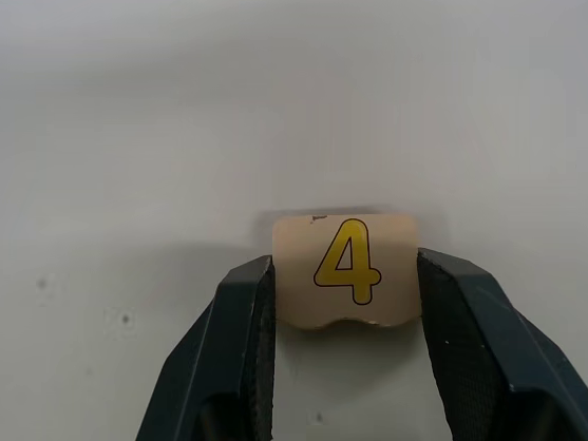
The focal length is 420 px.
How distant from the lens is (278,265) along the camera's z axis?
3.82 inches

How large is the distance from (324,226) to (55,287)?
0.07 m

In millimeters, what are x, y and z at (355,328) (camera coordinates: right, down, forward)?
(14, 25, 96)

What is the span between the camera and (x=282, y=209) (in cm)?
10.7

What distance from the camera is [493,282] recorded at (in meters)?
0.07

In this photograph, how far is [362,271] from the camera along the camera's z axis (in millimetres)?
95

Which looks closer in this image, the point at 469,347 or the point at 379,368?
the point at 469,347

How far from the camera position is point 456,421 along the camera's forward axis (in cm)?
7.1

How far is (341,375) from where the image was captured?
93 mm

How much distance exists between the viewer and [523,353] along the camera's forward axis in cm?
6.0

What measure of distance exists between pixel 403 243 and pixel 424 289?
0.01 meters

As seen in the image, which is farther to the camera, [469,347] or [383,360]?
[383,360]

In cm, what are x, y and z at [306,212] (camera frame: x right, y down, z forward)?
(0.3, -0.2, 10.6)

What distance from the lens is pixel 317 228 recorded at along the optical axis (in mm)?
99

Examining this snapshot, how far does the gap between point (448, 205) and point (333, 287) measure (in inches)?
1.48

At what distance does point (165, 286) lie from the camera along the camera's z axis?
0.10 meters

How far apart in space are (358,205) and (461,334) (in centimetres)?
4.6

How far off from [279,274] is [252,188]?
2.6cm

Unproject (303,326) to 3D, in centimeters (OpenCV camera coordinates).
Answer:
(0.2, 2.4, 9.4)

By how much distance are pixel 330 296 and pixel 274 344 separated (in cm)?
1.6
